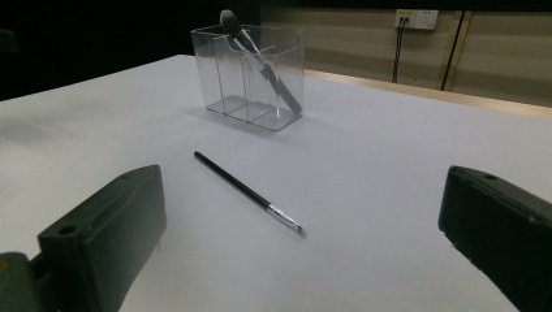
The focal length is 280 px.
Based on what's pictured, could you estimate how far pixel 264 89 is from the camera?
0.981 feet

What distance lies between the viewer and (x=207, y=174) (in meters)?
0.26

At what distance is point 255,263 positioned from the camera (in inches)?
6.99

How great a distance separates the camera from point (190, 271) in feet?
0.57

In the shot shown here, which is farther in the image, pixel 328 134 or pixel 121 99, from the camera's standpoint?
pixel 121 99

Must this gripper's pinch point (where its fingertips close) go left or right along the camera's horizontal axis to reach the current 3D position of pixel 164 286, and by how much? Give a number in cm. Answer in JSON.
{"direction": "left", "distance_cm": 7.5}

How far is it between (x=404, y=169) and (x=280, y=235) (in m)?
0.13

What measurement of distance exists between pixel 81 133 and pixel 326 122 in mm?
298

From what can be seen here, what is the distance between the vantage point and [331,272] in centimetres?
17.0

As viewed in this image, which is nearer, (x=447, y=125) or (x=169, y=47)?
(x=447, y=125)

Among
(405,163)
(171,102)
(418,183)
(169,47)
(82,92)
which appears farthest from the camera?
(169,47)

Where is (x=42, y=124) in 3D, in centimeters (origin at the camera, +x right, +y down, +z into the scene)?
(-30.9, -4.1, 37.1)

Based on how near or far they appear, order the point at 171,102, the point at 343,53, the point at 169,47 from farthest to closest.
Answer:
the point at 343,53 → the point at 169,47 → the point at 171,102

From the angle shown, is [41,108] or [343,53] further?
[343,53]

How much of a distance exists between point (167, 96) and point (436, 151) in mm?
373

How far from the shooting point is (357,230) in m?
0.20

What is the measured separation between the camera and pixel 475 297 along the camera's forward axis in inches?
5.98

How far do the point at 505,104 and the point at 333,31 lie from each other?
3.985 ft

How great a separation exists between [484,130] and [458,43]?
1172 millimetres

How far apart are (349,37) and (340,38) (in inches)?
1.98

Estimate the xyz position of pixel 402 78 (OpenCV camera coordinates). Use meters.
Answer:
(0.632, -0.381, 1.398)

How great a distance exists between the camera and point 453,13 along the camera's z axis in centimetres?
117.3

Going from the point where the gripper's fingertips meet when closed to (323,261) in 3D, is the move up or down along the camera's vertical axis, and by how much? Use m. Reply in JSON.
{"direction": "down", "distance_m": 0.060}

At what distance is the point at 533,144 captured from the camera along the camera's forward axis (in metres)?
0.27

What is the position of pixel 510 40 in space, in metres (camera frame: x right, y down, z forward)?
(0.940, -0.458, 1.122)

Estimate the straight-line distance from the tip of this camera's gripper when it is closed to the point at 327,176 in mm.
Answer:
142

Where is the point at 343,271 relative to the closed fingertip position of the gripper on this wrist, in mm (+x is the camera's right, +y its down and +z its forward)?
(32, 63, 57)
